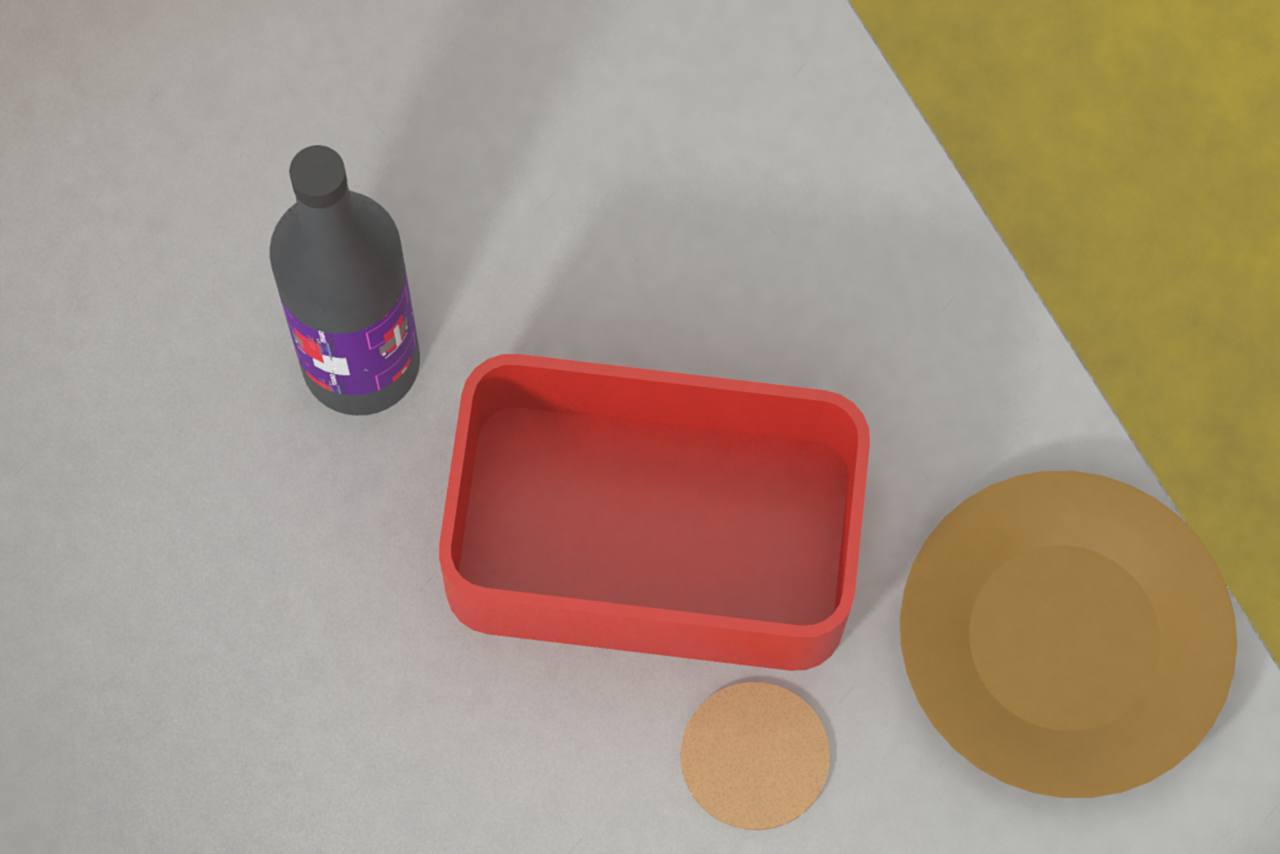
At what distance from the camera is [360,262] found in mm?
1632

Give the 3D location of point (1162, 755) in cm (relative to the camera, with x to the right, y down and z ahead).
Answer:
(31.6, 19.9, 175.1)

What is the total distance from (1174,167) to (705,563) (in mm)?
1017

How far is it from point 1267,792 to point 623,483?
1.438 ft

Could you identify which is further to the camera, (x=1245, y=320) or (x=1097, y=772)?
(x=1245, y=320)

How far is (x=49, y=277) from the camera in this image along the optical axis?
1856mm

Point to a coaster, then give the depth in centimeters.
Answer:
[755,756], 176.0 centimeters

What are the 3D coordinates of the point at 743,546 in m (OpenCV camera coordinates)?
(0.065, 0.075, 1.803)

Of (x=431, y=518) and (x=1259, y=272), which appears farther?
(x=1259, y=272)

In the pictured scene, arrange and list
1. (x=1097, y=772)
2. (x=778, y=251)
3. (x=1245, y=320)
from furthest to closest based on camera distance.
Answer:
(x=1245, y=320) > (x=778, y=251) > (x=1097, y=772)

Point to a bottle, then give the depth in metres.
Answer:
[344,289], 1.641 metres

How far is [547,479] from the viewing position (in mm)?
1815

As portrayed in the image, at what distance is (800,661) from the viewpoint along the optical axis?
1759mm

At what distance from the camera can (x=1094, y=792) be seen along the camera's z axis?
1741 mm

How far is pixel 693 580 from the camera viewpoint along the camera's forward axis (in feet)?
5.891

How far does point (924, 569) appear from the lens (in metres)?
1.785

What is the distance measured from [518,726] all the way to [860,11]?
1126 mm

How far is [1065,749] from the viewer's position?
1.759 meters

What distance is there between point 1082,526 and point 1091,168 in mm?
908
